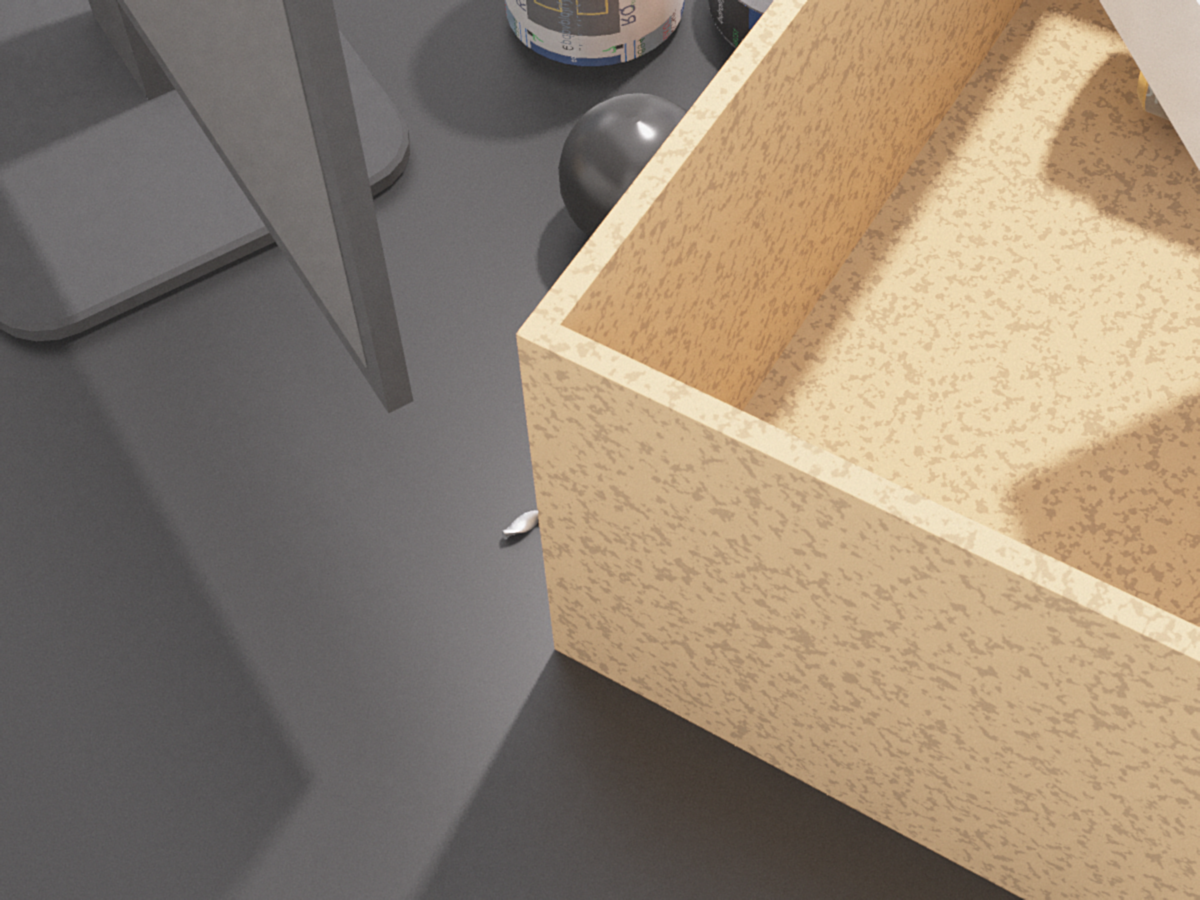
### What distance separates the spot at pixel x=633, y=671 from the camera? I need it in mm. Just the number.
631

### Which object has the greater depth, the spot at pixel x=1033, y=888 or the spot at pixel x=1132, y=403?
spot at pixel x=1132, y=403

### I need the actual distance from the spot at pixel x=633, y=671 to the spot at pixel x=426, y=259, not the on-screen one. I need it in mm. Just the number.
192

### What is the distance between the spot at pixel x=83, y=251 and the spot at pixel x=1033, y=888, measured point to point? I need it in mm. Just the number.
400

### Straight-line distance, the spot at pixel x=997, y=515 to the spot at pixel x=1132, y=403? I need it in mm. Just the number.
67

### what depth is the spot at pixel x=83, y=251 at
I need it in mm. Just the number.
738

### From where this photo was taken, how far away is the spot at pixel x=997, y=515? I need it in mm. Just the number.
670

